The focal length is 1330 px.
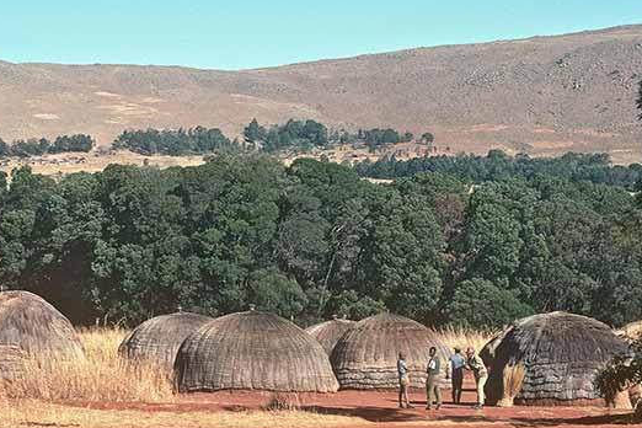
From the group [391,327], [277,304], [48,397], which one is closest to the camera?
[48,397]

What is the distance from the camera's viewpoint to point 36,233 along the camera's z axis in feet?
184

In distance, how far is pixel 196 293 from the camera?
167 ft

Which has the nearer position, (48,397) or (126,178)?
(48,397)

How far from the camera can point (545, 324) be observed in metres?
31.6

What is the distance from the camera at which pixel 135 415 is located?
85.1 feet

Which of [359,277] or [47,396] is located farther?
[359,277]

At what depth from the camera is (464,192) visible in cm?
5688

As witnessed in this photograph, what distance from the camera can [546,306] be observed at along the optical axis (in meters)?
51.2

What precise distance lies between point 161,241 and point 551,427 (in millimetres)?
31497

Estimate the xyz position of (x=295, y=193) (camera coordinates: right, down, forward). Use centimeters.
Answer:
(-101, -82, 5357)

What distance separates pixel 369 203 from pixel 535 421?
28.7 metres

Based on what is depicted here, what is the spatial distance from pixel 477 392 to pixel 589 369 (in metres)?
2.75

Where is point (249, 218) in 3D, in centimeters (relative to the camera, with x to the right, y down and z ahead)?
(-282, 17, 5211)

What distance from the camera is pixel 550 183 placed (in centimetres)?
5777

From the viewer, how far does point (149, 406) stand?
2794cm

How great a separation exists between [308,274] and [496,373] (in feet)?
72.0

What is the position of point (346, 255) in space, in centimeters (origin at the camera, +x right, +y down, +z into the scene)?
(100, 163, 5268)

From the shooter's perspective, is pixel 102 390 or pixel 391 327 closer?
pixel 102 390

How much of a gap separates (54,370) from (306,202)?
25.1 metres

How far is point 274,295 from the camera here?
49.8 meters

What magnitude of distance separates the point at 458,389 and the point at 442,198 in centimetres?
2462

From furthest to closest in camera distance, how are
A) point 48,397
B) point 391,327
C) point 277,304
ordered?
point 277,304 > point 391,327 > point 48,397
